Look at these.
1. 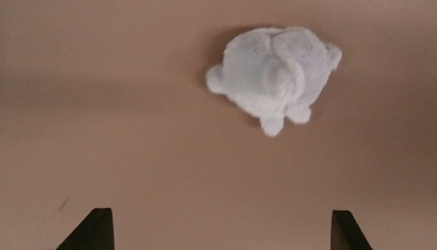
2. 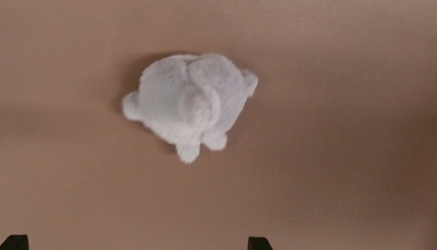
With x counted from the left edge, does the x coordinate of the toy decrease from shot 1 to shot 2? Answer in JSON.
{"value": "yes"}
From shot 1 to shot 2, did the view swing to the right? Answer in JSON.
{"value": "yes"}
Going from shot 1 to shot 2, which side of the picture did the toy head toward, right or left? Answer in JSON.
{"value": "left"}
